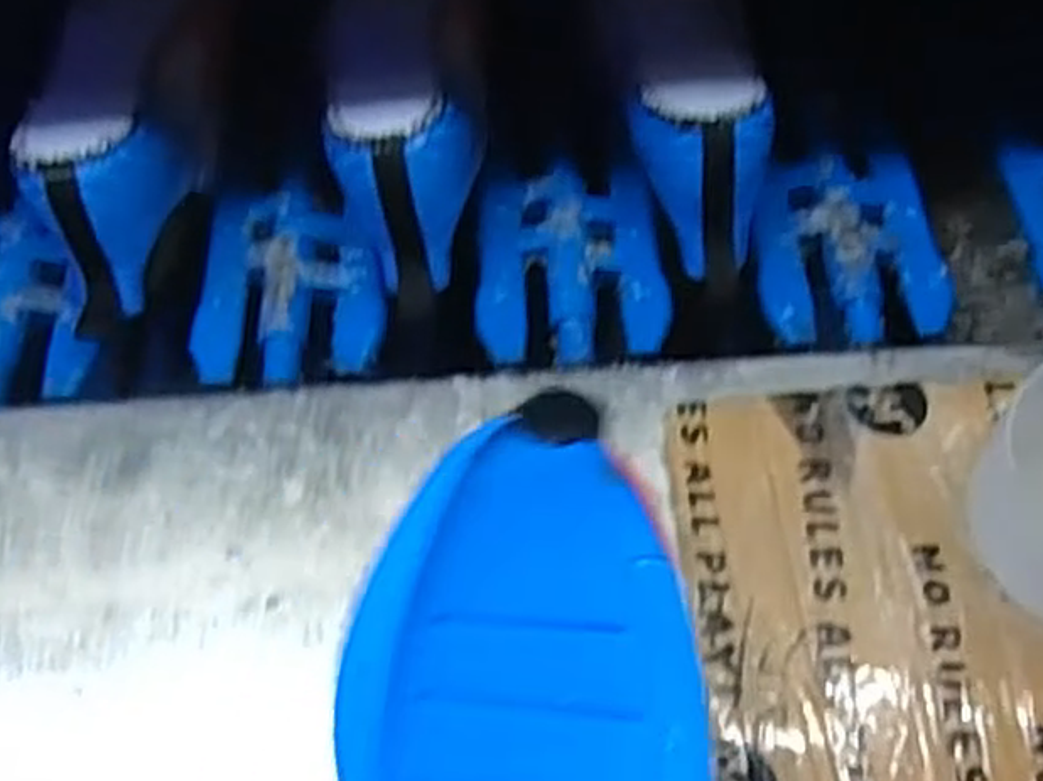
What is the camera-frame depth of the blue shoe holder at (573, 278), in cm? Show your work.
Opposite edges: (563, 167), (563, 367)
Physical size across the view: about 10.0 cm
Apparent size = 367 - 167 = 200 px
Focal length: about 1160 px
Depth = focal length * physical size / apparent size = 1160 * 10.0 / 200 = 58.0 cm
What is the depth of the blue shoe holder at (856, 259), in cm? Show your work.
Opposite edges: (754, 272), (950, 272)
Physical size across the view: about 10.0 cm
Apparent size = 950 - 754 = 196 px
Depth = focal length * physical size / apparent size = 1160 * 10.0 / 196 = 59.2 cm
